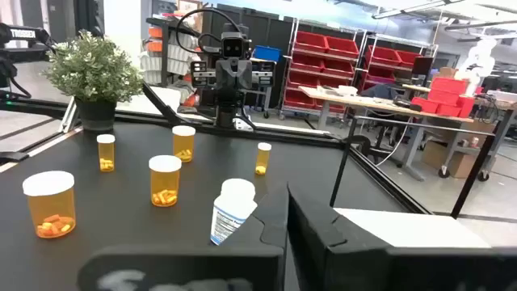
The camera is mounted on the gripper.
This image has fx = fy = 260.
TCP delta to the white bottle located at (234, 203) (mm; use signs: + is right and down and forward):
-40, 113, 167
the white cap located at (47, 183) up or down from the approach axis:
down
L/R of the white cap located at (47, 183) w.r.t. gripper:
left
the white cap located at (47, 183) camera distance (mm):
290
